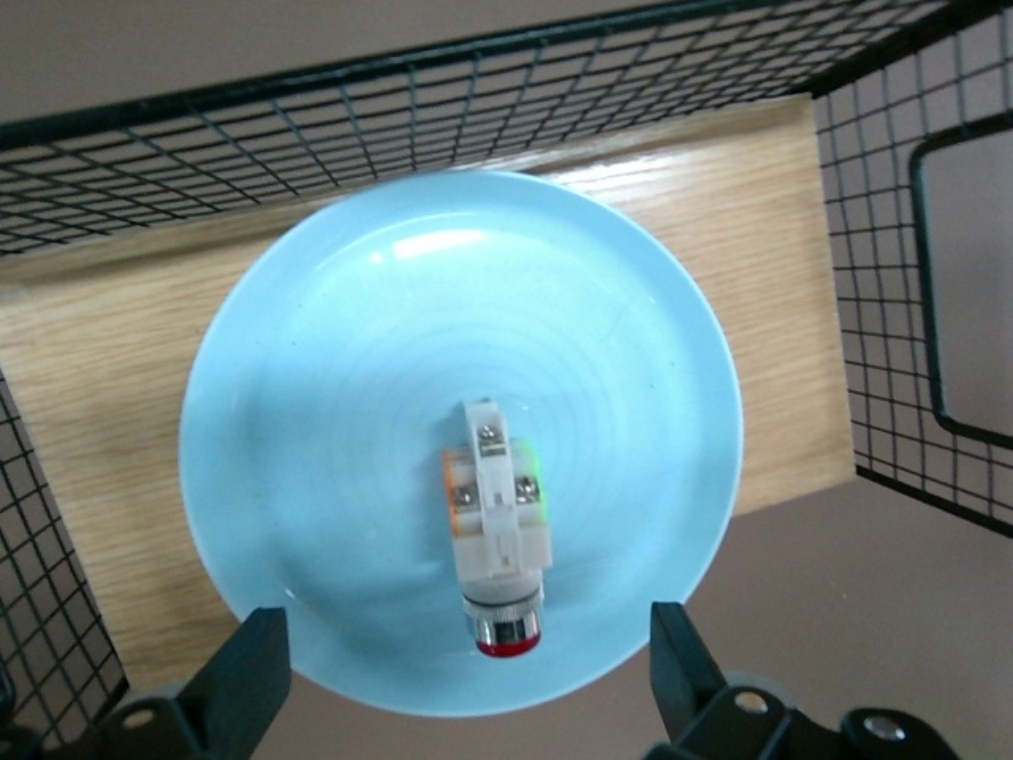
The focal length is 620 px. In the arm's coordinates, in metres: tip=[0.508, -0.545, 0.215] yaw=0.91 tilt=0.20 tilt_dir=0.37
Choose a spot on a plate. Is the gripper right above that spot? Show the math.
Plate: pixel (431, 293)
Where the gripper would land: (465, 578)
Gap right in the image ≈ -0.004 m
Gap up in the image ≈ 0.084 m
Image right, in the arm's axes = (cos(yaw), sin(yaw)) = (cos(0.91), sin(0.91)) = (0.614, 0.790)
Image up, in the arm's axes = (-sin(yaw), cos(yaw)) = (-0.790, 0.614)
Move = gap right · image right + gap up · image up = -0.004 · (0.614, 0.790) + 0.084 · (-0.790, 0.614) = (-0.069, 0.048) m
Target = tip + move = (0.508, -0.545) + (-0.069, 0.048) = (0.439, -0.497) m
Length of the move = √((-0.069)² + 0.048²) = 0.084 m
Lined up (within 0.02 m)? 0.084 ≥ 0.02, so no
